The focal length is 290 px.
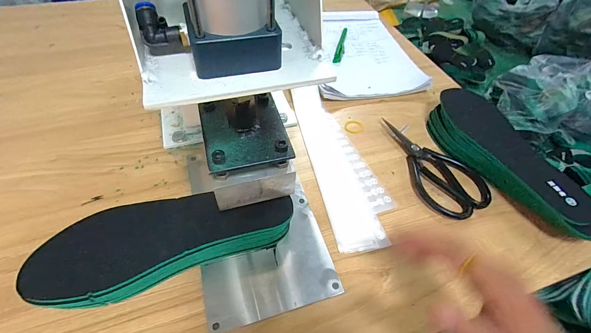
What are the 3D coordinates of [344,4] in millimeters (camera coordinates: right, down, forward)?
(141, -467, 845)

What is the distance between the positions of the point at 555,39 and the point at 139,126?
276.8 cm

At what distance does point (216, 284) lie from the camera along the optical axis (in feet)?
1.024

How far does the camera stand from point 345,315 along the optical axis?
0.979ft

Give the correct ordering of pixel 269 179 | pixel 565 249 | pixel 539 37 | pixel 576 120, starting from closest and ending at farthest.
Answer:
1. pixel 269 179
2. pixel 565 249
3. pixel 576 120
4. pixel 539 37

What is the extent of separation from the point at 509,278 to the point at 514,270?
0.015 meters

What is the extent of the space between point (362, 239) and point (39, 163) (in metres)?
0.447

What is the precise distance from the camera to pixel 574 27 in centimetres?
197.0

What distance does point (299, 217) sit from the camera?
1.203ft

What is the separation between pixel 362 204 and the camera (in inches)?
15.22

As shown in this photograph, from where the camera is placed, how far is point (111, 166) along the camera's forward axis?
0.405 meters

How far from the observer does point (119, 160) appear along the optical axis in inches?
16.22

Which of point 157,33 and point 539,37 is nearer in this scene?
point 157,33

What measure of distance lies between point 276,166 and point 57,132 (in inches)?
15.33

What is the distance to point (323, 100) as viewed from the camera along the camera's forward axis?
1.664 ft

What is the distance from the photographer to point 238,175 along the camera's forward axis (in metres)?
0.273

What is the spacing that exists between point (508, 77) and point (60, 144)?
6.368ft

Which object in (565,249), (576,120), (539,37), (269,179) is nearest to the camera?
(269,179)

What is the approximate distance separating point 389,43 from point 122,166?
1.874 ft

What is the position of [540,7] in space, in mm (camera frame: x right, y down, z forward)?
(1772, -1146, 2115)

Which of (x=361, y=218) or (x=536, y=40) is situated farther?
(x=536, y=40)

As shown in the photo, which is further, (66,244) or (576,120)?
(576,120)

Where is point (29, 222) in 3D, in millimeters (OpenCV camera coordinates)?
(-315, 66, 346)
